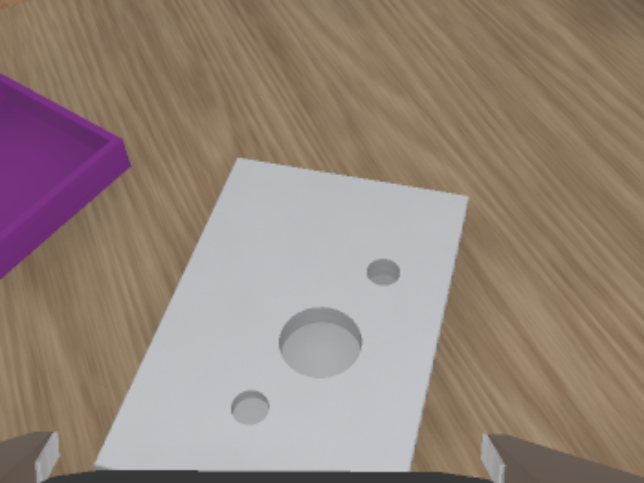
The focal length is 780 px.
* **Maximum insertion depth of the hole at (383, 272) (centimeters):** 1.0 centimetres
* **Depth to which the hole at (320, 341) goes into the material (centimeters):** 1.0 centimetres
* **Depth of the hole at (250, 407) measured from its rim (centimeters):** 0.5 centimetres
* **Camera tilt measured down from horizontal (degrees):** 51°
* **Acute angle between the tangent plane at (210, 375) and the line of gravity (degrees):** 90°
